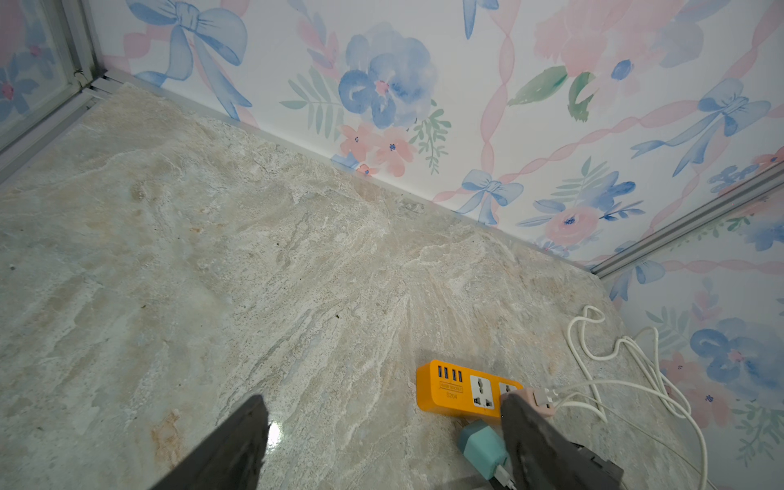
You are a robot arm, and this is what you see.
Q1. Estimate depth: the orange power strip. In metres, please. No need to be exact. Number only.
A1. 0.33

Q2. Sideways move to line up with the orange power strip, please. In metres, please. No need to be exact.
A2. right 0.08

